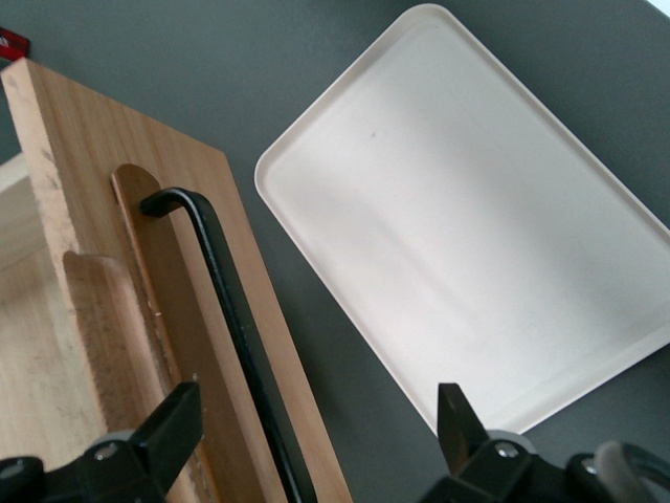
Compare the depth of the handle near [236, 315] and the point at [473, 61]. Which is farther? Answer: The point at [473, 61]
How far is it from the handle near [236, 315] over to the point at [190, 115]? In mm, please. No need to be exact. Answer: 407 mm
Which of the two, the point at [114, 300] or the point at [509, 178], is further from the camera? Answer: The point at [509, 178]
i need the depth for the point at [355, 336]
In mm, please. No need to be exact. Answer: 424 mm
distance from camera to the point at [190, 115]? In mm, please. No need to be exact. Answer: 496 mm
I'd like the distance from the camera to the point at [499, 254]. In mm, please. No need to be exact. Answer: 380 mm
